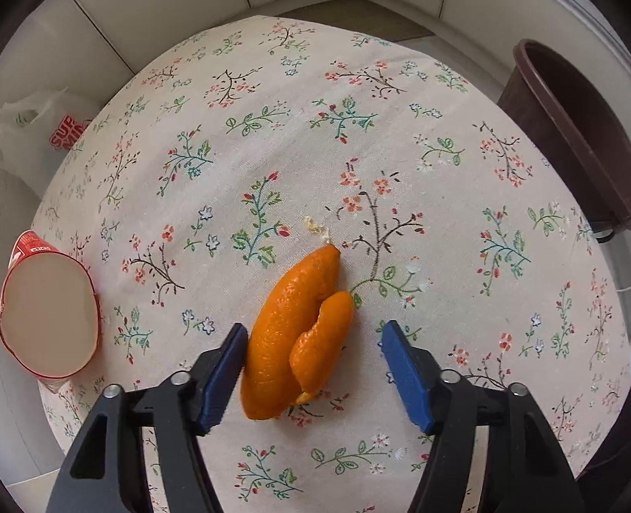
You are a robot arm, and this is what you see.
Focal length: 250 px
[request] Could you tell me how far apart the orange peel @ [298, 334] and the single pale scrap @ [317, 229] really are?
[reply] around 5.6 centimeters
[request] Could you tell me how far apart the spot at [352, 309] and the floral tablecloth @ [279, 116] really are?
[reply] around 13.0 centimeters
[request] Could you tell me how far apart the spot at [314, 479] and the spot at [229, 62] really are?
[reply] around 32.5 centimeters
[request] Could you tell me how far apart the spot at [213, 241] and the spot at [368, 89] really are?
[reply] around 14.6 centimeters
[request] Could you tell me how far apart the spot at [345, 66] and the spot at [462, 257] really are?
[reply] around 16.4 centimeters
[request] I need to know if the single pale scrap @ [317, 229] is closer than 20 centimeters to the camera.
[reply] yep
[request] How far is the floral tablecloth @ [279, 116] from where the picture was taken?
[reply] around 15.0 centimeters
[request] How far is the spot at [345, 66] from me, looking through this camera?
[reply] around 15.8 centimeters
